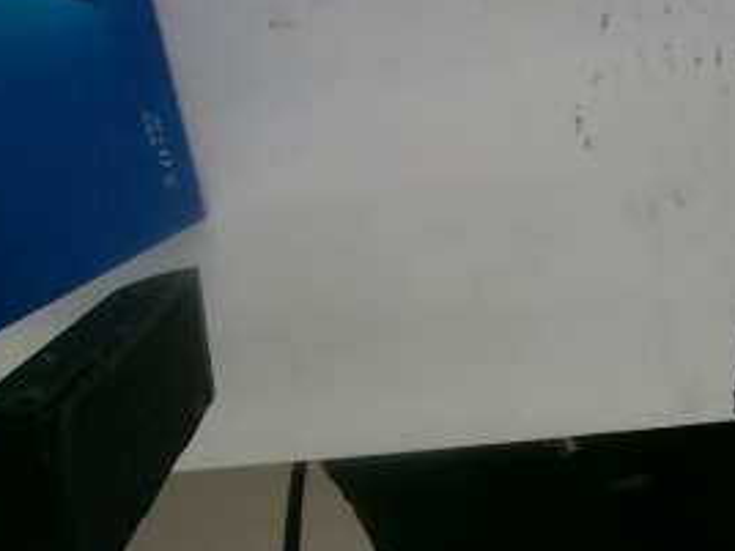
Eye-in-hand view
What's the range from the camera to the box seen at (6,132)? 16.7 cm or so.
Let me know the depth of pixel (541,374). The camera is 30.4 cm from pixel (541,374).
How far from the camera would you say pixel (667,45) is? The camera is 24.9 cm from pixel (667,45).
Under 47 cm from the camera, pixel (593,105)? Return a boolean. true
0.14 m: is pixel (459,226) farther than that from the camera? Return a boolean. true
